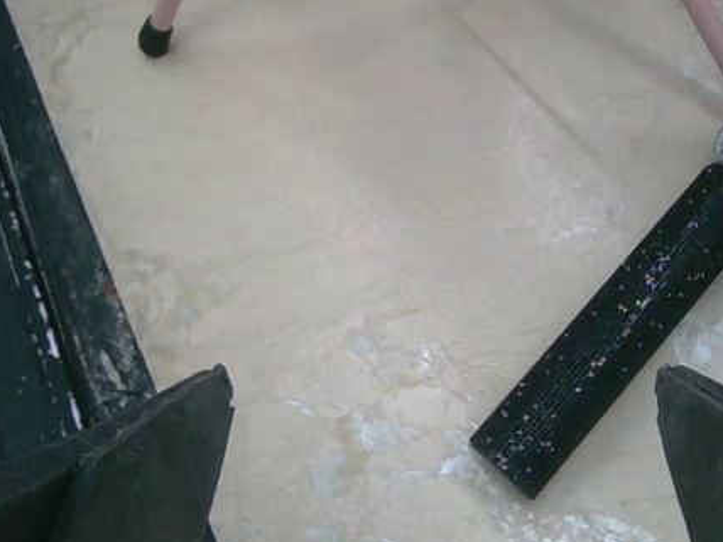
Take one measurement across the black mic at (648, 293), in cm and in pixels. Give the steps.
True size ≈ 3.6 cm
Endpoints: (619, 268), (679, 320)
Size in the image = √((679 - 619)² + (320 - 268)²) = 79 px
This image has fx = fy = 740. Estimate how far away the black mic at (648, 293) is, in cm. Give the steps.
Depth = focal length · true size / size in the image = 740 · 3.6 / 79 = 33.7 cm
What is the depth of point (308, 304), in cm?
39.7
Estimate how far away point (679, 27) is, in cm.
46.1
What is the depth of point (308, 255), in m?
0.412
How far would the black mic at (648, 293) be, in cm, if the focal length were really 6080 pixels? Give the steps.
Depth = focal length · true size / size in the image = 6080 · 3.6 / 79 = 277.1 cm
